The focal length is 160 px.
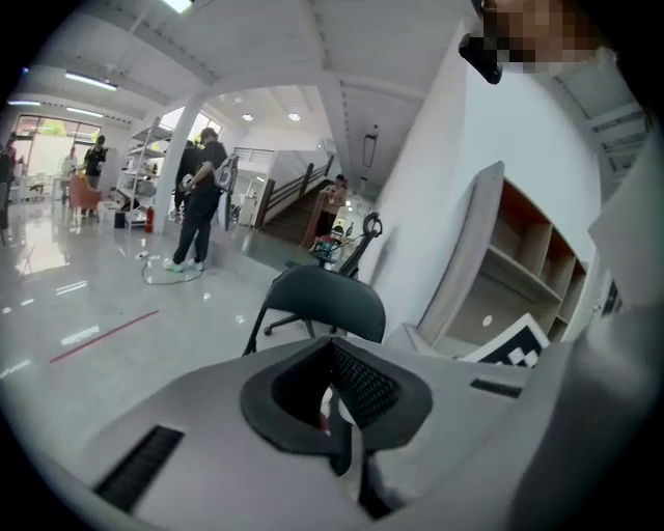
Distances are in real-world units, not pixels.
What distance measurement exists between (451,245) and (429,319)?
0.850 feet

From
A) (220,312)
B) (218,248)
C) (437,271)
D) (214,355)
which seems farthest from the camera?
(218,248)

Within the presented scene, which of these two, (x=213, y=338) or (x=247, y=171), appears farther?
(x=247, y=171)

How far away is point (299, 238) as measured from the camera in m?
3.765

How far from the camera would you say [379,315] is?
1.689ft

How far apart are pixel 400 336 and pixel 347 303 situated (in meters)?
0.217

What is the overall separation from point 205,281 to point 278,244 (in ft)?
6.417

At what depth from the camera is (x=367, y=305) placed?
0.523m

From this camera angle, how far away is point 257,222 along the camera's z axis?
11.722 feet

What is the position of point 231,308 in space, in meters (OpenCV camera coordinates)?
(-0.870, 0.395, 1.208)

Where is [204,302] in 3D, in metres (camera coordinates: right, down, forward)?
(-1.104, 0.340, 1.129)

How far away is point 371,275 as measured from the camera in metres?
1.346

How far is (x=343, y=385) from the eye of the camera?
0.278ft

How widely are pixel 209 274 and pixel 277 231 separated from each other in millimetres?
2435

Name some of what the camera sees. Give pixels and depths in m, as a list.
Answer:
- chair (323, 302): 0.516 m

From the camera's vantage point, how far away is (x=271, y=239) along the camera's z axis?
11.202 feet

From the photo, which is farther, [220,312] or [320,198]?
[320,198]

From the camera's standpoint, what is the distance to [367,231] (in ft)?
3.363
